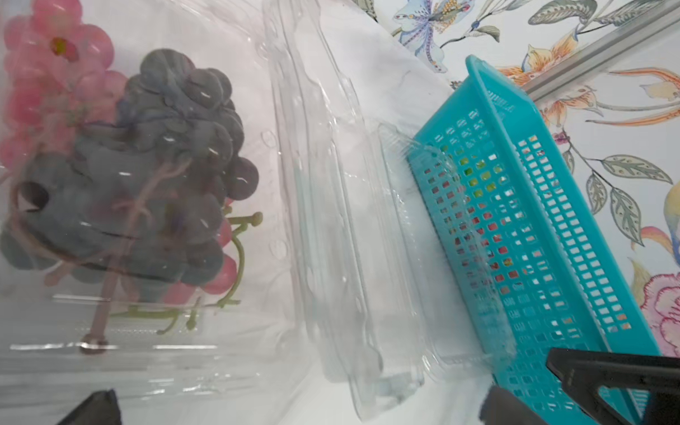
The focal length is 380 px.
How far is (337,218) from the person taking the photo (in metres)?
0.292

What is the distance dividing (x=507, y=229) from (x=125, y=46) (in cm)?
31.9

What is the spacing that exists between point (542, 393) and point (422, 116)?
32.4cm

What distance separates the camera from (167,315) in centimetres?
16.7

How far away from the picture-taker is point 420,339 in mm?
314

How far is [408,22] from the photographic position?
558 millimetres

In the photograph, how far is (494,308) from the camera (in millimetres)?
361

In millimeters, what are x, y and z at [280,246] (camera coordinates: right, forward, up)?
(-38, 236, -20)

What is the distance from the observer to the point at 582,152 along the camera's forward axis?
68.8 cm

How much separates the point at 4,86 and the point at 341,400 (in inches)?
8.95

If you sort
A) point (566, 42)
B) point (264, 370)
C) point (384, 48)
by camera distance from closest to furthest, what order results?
1. point (264, 370)
2. point (384, 48)
3. point (566, 42)

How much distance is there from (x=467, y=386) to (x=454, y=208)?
150mm

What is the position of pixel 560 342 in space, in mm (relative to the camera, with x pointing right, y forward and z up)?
(174, 323, -97)

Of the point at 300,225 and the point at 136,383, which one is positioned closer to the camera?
the point at 136,383

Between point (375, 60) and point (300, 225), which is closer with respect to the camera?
point (300, 225)

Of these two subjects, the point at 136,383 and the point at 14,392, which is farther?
the point at 136,383

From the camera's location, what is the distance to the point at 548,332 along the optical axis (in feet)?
1.078

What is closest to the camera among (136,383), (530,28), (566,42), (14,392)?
(14,392)

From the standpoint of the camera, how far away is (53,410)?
0.413 feet

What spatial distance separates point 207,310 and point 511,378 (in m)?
0.293

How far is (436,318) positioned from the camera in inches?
13.62

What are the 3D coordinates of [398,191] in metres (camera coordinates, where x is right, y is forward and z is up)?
(0.056, 0.382, 0.020)

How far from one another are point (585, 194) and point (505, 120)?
24.6 centimetres
